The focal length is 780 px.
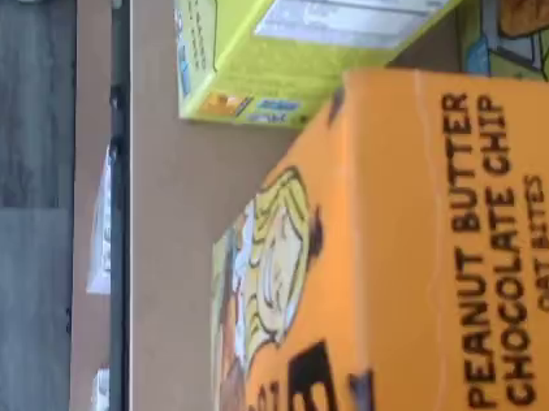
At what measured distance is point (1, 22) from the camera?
3.315 feet

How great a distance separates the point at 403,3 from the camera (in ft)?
0.628

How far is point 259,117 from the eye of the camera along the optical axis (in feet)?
0.876

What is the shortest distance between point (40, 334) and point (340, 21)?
813 mm

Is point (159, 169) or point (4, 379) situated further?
point (4, 379)

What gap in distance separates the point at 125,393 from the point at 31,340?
0.721 metres

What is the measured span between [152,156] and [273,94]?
1.91 inches

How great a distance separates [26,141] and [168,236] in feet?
2.561

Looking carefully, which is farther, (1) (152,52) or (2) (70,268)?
(2) (70,268)

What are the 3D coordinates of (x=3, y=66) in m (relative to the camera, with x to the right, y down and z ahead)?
(-0.350, -0.179, 0.996)

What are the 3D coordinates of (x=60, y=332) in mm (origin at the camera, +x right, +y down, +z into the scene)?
(-257, 152, 937)

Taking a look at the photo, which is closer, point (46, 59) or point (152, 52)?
point (152, 52)

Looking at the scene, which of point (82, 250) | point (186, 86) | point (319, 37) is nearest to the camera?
point (319, 37)

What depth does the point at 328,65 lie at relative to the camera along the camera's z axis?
0.739ft

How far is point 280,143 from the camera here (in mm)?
275

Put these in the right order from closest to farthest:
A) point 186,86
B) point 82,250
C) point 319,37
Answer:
point 319,37
point 186,86
point 82,250

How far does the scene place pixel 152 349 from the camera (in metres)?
0.248

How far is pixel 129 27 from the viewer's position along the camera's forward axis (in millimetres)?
279

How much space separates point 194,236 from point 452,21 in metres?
0.136

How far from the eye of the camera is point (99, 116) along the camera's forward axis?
0.934 m

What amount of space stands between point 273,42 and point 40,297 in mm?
798

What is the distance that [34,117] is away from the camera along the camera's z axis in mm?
991

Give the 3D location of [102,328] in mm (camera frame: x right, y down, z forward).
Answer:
(-193, 137, 872)
